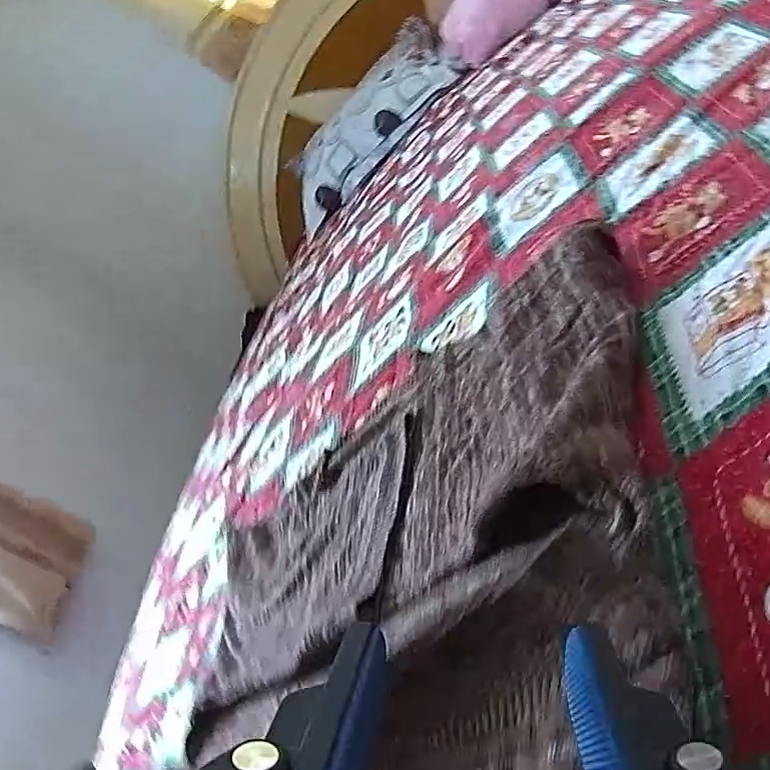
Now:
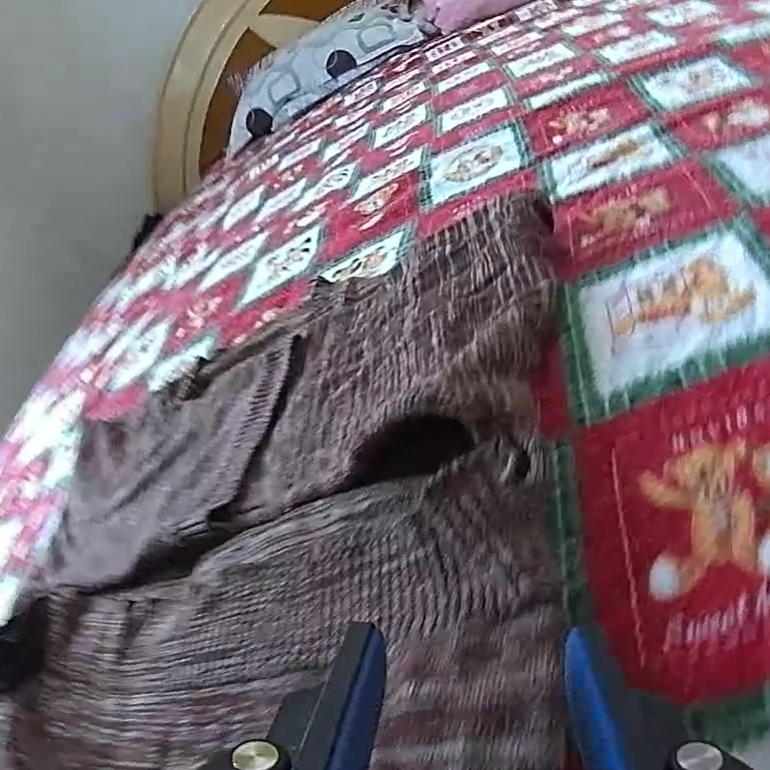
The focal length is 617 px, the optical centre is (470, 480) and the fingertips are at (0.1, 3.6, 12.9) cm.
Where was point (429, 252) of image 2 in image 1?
[509, 306]
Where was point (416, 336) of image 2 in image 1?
[514, 396]
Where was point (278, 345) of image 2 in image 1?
[394, 425]
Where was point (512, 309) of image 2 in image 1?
[594, 352]
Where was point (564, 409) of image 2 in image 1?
[662, 444]
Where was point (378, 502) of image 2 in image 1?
[507, 570]
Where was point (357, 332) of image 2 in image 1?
[463, 400]
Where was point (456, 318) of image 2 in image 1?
[546, 371]
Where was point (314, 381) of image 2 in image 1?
[433, 457]
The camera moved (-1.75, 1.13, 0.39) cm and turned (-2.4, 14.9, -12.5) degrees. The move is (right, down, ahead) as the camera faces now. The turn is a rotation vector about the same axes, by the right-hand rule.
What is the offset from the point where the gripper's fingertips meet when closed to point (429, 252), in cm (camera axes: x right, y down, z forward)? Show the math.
Same point in image 1: (509, 306)
Lens distortion: too large to triangulate
Estimated depth ≈ 29.7 cm
Right of the camera ≈ -2.1 cm
Down from the camera ≈ -11.5 cm
From the fingertips = (right, down, depth) - fingertips = (-2.1, -11.5, 29.7) - (0.1, 3.6, 12.9) = (-2.2, -15.1, 16.8) cm
Would closing now pinch that exact spot? no
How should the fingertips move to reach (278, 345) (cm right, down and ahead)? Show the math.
Same point in image 1: (394, 425)
Lens distortion: too large to triangulate
Estimated depth ≈ 34.2 cm
Right of the camera ≈ -11.2 cm
Down from the camera ≈ -7.8 cm
From the fingertips = (right, down, depth) - fingertips = (-11.2, -7.8, 34.2) - (0.1, 3.6, 12.9) = (-11.3, -11.4, 21.3) cm
Would closing now pinch that exact spot? no
